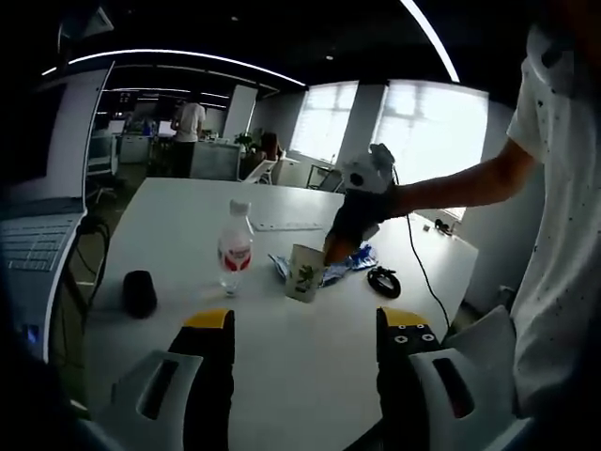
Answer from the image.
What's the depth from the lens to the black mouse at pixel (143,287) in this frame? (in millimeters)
The black mouse at pixel (143,287) sits 232 mm from the camera.

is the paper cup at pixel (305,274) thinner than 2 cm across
no

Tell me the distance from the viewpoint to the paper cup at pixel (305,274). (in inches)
The camera is separated from the paper cup at pixel (305,274) by 11.7 in.

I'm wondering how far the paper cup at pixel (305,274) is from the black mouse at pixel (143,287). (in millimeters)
The straight-line distance between the black mouse at pixel (143,287) and the paper cup at pixel (305,274) is 276 mm.

